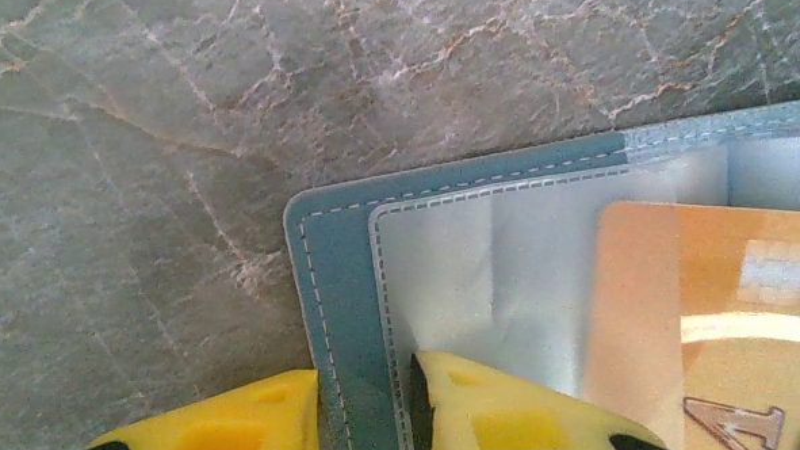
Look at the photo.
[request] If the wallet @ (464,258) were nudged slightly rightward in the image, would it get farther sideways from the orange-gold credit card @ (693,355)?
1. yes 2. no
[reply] 2
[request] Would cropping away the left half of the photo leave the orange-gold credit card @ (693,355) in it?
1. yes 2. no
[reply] 1
